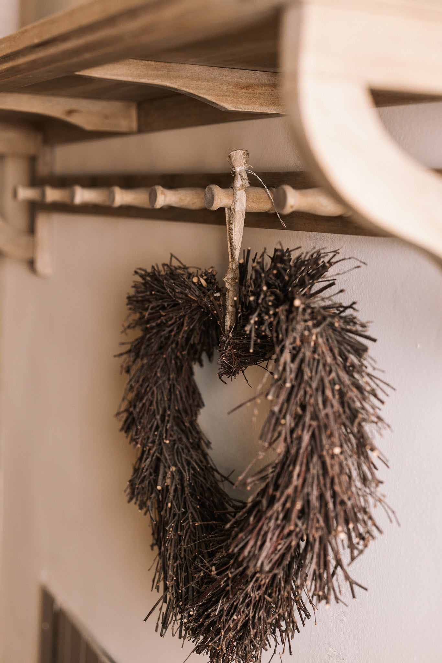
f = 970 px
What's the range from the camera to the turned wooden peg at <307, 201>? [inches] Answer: The turned wooden peg at <307, 201> sits about 26.5 inches away.
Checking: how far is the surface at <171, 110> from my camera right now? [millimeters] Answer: Roughly 922 millimeters.
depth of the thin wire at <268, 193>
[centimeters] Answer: 76.9 centimeters or so.
